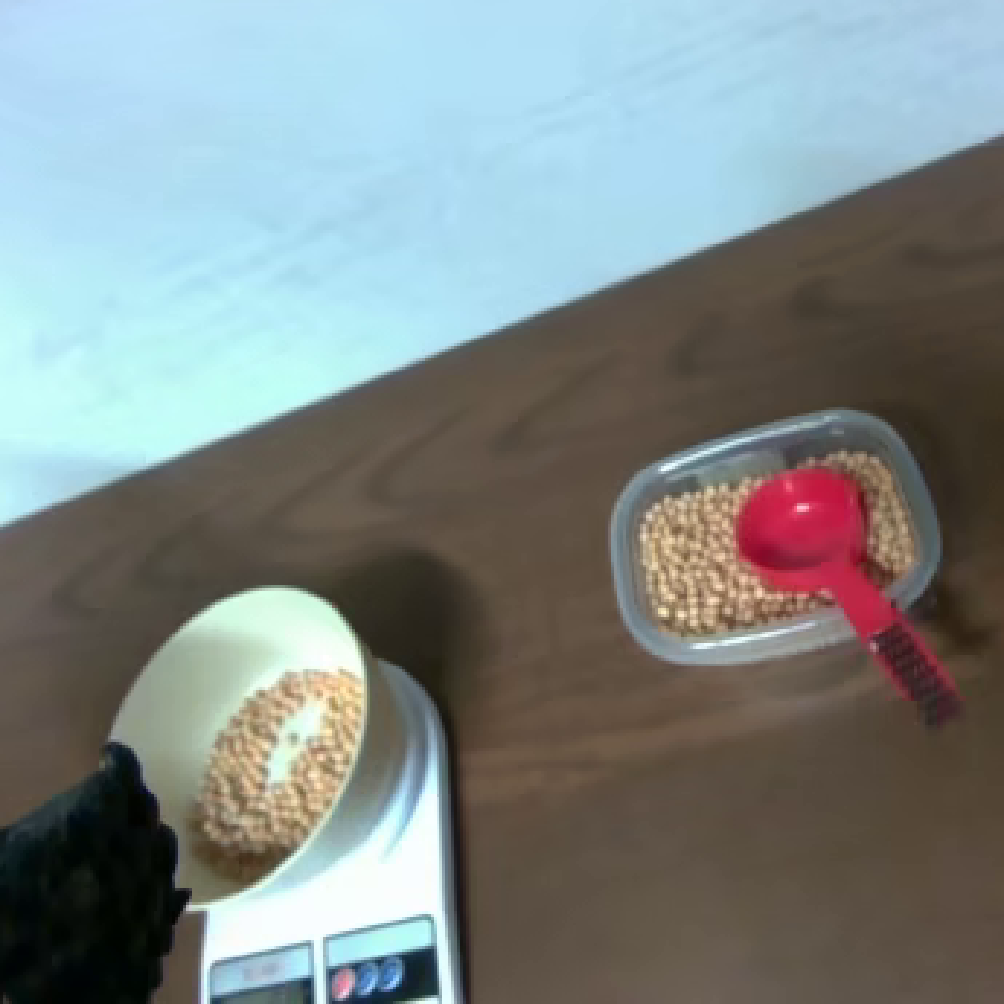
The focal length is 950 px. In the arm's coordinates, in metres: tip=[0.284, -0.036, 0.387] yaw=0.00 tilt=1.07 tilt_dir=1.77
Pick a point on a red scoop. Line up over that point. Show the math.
Red scoop: at (801, 513)
Going straight down, the gripper lands: below the picture
Error right in the picture ≈ -0.014 m
Error up in the picture ≈ 0.237 m
Picture right, in the arm's axes = (cos(yaw), sin(yaw)) = (cos(0.00), sin(0.00)) = (1.000, 0.000)
Picture up, in the arm's axes = (-sin(yaw), cos(yaw)) = (0.000, 1.000)
Move = error right × picture right + error up × picture up = -0.014 × (1.000, 0.000) + 0.237 × (0.000, 1.000) = (-0.014, 0.237) m
Goal = tip + move = (0.284, -0.036) + (-0.014, 0.237) = (0.270, 0.201) m
Length of the move = √((-0.014)² + 0.237²) = 0.237 m
Lined up to begin with (within 0.02 m)? 0.237 ≥ 0.02, so no
